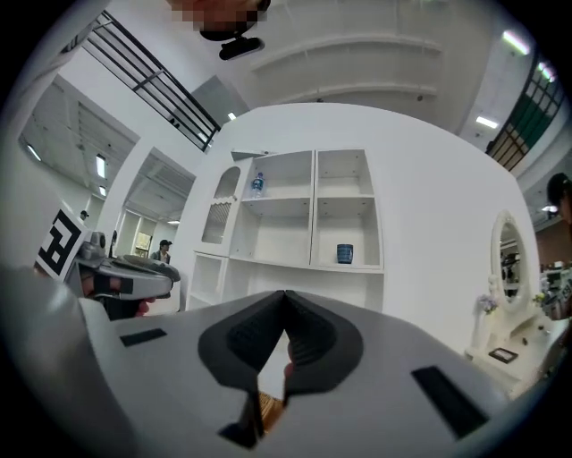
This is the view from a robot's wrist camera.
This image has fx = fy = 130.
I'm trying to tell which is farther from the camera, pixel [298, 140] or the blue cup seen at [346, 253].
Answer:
Pixel [298, 140].
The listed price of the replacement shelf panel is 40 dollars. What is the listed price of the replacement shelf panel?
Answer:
The listed price of the replacement shelf panel is 40 dollars.
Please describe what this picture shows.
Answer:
The picture shows a wide-angle view past a gripper towards a white shelving unit holding a bottle and a dark blue container, with an oval mirror to the right and a person in the background on the left.
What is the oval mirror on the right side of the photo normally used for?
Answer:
A mirror is normally used for viewing one's own reflection.
